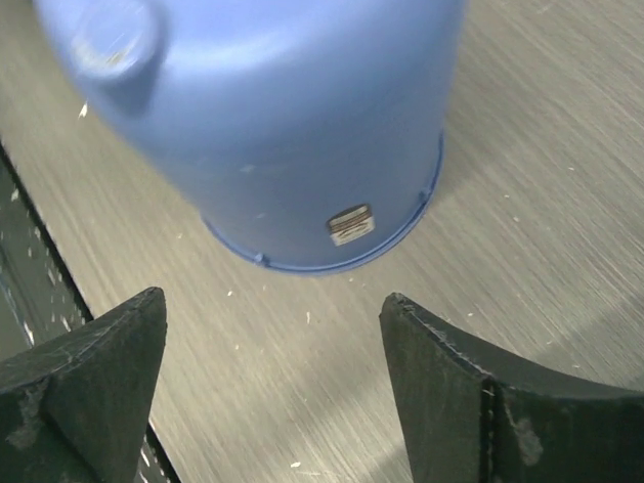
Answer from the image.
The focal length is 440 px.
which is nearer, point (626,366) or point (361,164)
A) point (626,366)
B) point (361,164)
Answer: B
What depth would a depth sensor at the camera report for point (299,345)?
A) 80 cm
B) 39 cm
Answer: B
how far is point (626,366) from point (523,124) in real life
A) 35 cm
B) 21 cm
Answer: B
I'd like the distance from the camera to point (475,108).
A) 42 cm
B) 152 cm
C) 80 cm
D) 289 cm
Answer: A
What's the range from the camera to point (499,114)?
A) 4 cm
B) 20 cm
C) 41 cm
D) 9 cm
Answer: C
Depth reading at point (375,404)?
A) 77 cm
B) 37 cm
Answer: B
